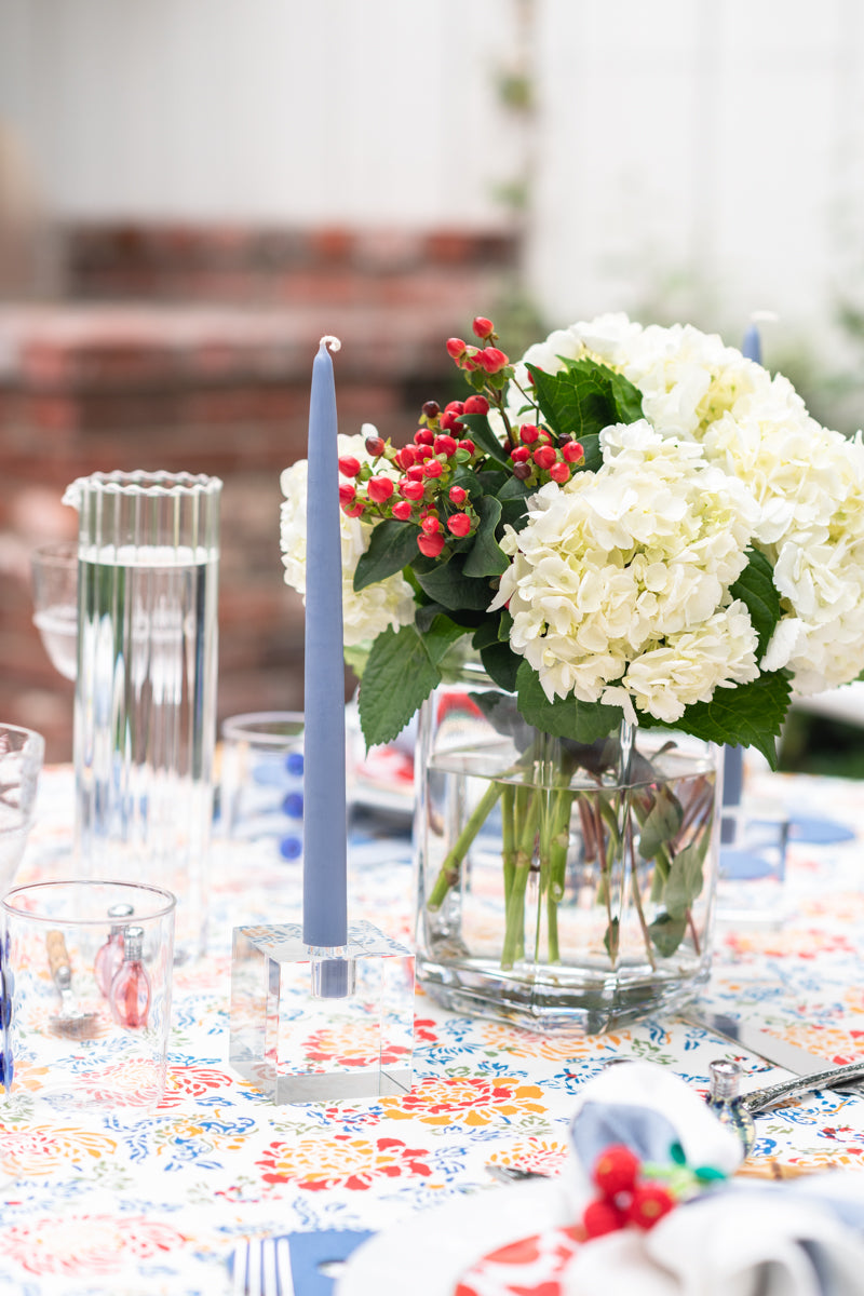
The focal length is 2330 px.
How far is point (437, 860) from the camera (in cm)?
113.9
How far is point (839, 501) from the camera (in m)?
1.070
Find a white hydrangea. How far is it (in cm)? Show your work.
Location: (635, 578)
Opposite edges: (615, 702), (658, 433)
Span in the image = sqrt((658 - 615)**2 + (702 - 433)**2) = 272 px
True span ~ 12.0 cm
Depth = focal length * true span / span in the image = 2330 * 12.0 / 272 = 102.8 cm
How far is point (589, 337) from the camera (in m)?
1.122
